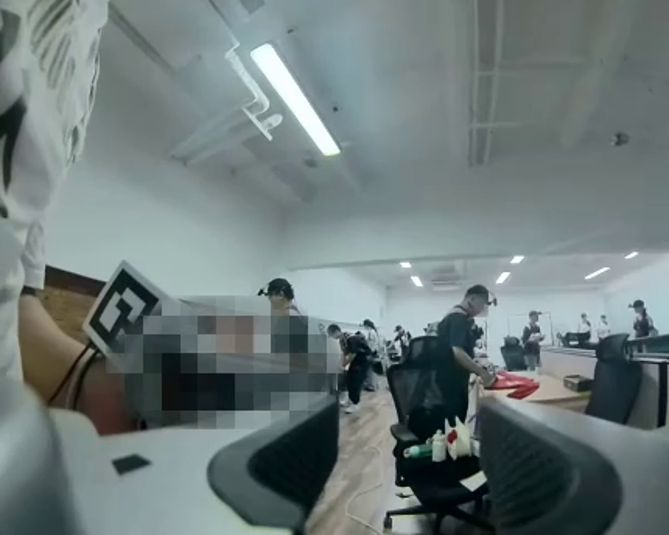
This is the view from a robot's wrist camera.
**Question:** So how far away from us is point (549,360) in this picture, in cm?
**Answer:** about 152.0cm

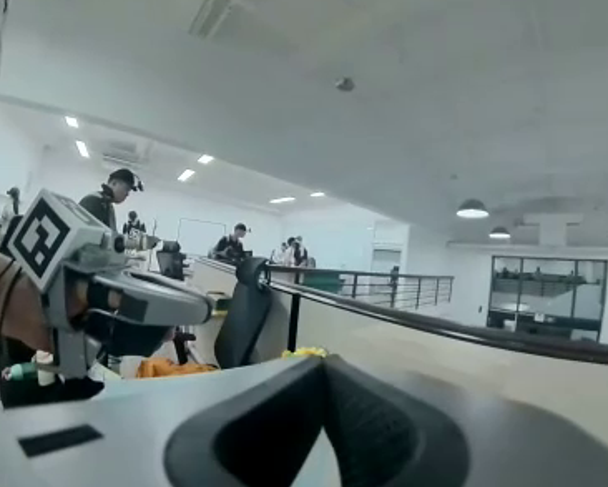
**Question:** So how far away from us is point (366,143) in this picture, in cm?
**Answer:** about 380.8cm

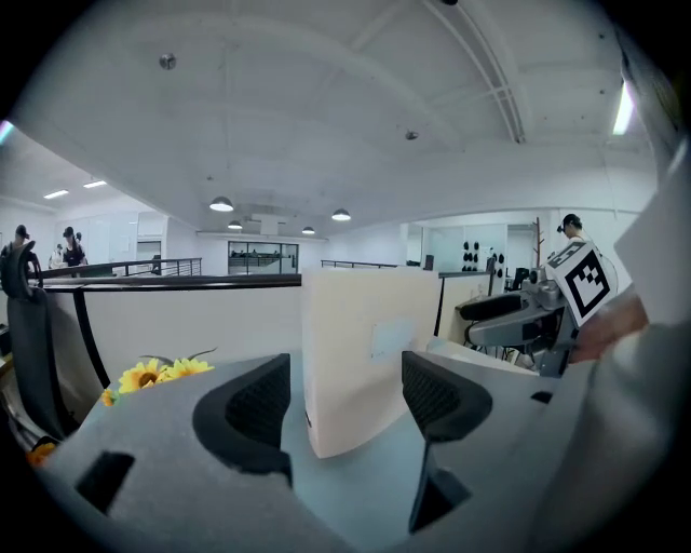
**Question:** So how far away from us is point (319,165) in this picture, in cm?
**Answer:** about 367.4cm

